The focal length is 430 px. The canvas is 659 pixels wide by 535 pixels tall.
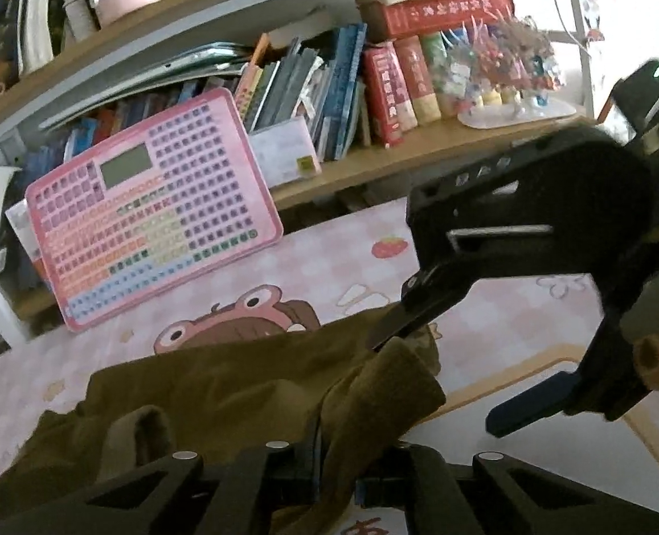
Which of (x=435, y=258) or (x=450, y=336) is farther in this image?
(x=450, y=336)

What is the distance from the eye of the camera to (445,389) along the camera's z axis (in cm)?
25.9

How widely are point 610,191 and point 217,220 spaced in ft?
1.458

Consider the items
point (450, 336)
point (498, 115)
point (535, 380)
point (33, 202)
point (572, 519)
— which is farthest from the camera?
point (498, 115)

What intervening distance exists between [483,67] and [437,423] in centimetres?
46.7

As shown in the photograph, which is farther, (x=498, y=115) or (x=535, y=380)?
(x=498, y=115)

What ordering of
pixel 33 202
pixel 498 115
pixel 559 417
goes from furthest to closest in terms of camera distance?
pixel 498 115, pixel 33 202, pixel 559 417

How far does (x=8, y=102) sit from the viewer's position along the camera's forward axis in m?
0.401

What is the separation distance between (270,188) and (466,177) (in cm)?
44.2

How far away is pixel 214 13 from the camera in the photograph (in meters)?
0.491

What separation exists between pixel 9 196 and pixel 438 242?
58.7cm

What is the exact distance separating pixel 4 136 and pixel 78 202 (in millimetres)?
367

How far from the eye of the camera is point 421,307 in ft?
0.542

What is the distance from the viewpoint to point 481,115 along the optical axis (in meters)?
0.550

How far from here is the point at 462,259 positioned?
0.493 feet

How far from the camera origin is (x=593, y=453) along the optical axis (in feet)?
0.608

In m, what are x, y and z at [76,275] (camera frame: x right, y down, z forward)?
(-0.326, 0.001, 0.481)

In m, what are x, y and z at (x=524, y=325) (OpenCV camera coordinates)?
(0.141, 0.039, 0.284)

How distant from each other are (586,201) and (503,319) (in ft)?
0.629

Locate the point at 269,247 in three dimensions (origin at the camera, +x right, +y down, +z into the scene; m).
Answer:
(-0.071, -0.025, 0.506)

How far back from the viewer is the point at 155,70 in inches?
17.28

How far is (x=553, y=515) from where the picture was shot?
58 millimetres

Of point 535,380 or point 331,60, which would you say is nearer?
point 535,380
